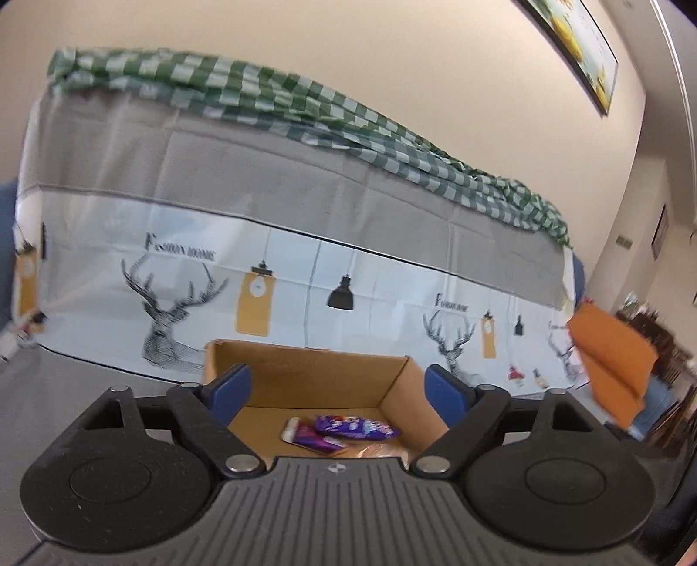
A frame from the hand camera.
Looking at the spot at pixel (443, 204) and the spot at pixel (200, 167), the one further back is the spot at pixel (443, 204).
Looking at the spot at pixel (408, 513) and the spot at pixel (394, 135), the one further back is the spot at pixel (394, 135).
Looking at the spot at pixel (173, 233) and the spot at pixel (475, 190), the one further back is the spot at pixel (475, 190).
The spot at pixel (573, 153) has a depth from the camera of 108.3 cm.
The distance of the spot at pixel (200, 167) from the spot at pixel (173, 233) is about 12.2 cm.
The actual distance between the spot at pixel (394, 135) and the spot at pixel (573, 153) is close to 104.8 cm.
